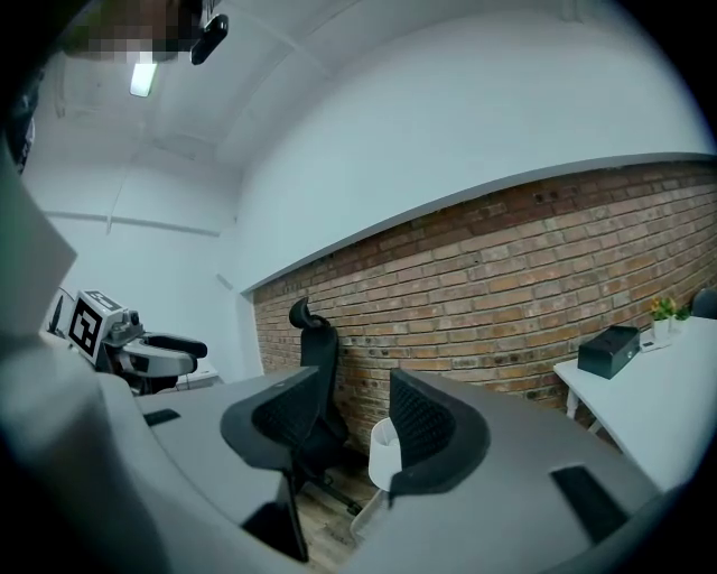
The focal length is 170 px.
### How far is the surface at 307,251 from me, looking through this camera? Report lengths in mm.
Somewhere near 969 millimetres.

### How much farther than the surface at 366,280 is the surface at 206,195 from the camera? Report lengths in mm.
I'd say 695 millimetres.

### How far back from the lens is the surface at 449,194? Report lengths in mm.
Its depth is about 531 millimetres.

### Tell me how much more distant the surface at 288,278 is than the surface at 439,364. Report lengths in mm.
Estimated 673 millimetres.

